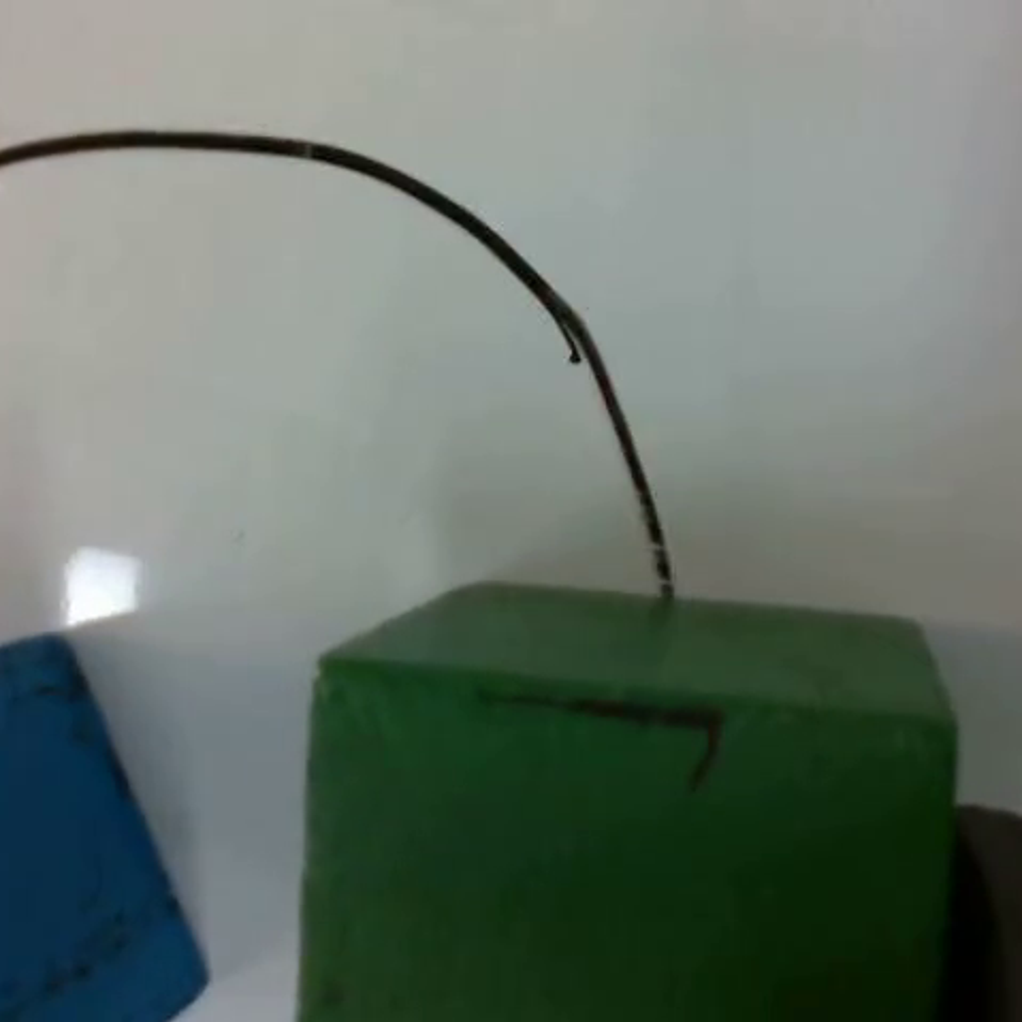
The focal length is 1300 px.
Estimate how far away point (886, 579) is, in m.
0.14
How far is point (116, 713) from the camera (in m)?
0.17
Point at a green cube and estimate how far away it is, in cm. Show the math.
Position in the image: (594, 809)
Opposite edges: (310, 804), (952, 804)
Span in pixels = 952 - 310 = 642 px
Actual span: about 4.9 cm
Depth = focal length * actual span / span in pixels = 1300 * 4.9 / 642 = 9.9 cm
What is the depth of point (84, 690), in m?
0.17
